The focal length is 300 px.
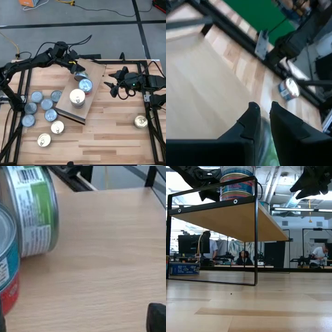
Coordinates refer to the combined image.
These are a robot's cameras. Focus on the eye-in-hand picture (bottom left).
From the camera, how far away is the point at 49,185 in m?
0.237

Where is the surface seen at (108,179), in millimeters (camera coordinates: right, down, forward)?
(176, -492, 2195)

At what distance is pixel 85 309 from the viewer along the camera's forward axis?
243 mm

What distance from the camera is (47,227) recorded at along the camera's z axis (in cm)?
23.8

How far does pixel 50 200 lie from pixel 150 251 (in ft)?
0.384

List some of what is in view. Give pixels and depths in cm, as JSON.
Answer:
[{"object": "green paper label", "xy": [27, 204], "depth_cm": 22.4}, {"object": "raised light-wood plank shelf", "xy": [122, 294], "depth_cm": 25.8}]

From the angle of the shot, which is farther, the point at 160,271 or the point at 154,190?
the point at 154,190

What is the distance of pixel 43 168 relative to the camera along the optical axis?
0.794 feet

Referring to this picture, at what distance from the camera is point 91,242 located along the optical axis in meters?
0.301

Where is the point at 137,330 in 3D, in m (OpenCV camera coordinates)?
(0.041, 0.063, 0.234)

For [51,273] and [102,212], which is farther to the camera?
[102,212]

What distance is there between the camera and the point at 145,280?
0.272 metres

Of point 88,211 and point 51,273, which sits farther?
point 88,211

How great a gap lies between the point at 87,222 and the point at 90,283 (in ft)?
0.272

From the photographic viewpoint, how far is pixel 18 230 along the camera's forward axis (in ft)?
0.740

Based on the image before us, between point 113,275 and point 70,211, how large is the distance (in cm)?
9.8

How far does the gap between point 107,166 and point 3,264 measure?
222.7 centimetres

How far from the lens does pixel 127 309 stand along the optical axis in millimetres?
247
